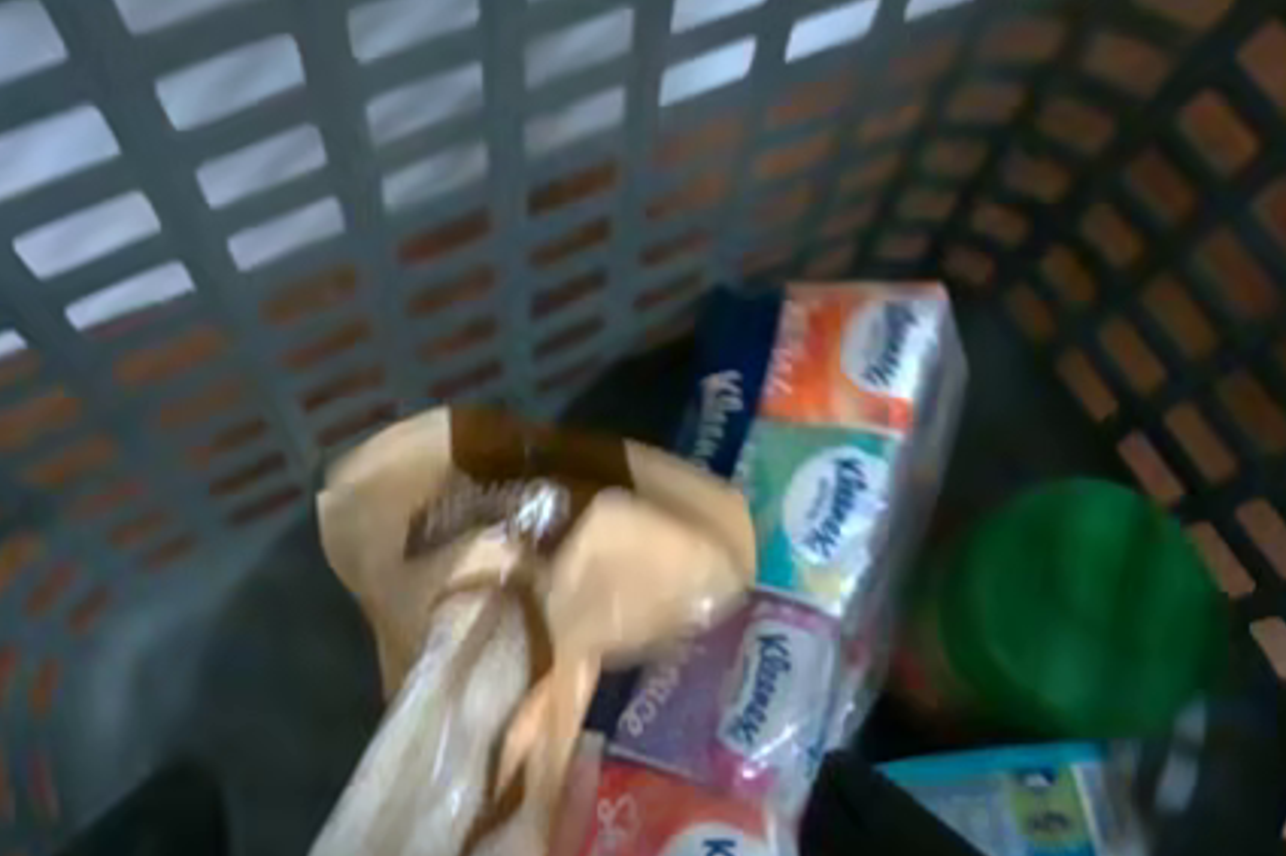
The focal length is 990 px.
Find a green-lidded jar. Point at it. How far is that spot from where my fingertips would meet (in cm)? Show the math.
Where the fingertips would meet: pixel (541, 809), depth ~ 9.5 cm
Green-lidded jar: pixel (1072, 611), depth ~ 25.0 cm
Forward = object depth - fingertip depth = 25.0 - 9.5 = 15.5 cm
Right of the fingertips ~ 13.4 cm
Down from the fingertips ~ 0.5 cm
Total distance = sqrt(forward**2 + right**2 + down**2) = sqrt(15.5**2 + 13.4**2 + 0.5**2) = 20.5 cm
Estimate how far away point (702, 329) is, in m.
0.326
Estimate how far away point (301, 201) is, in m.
0.215
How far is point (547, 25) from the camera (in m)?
0.203
